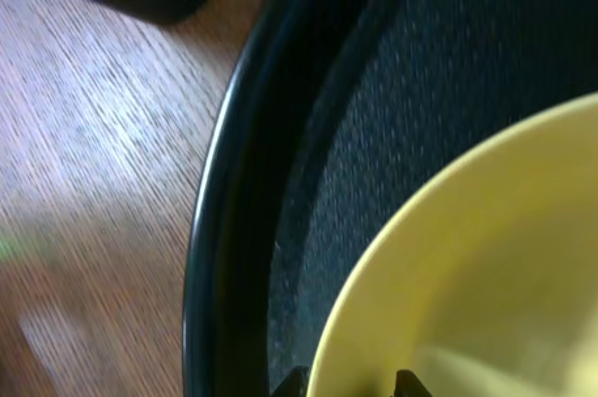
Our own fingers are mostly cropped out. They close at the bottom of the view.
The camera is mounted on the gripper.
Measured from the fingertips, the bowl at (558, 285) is 0.06 metres away.
